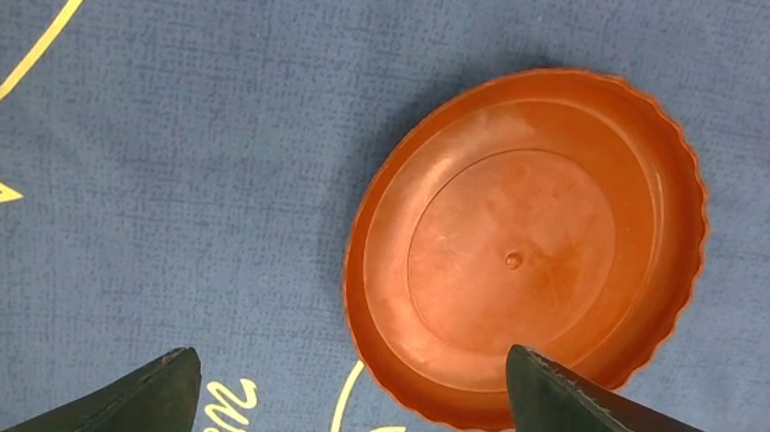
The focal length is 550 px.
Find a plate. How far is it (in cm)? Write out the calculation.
Location: (533, 218)
Endpoints: (346, 314), (699, 178)
Size in pixels = sqrt((699 - 346)**2 + (314 - 178)**2) = 378 px
True size ~ 17.1 cm
Distance from the camera = focal length * true size / size in pixels = 550 * 17.1 / 378 = 24.9 cm
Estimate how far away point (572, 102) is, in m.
0.234
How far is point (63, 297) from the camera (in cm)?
24.9
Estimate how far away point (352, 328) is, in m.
0.245
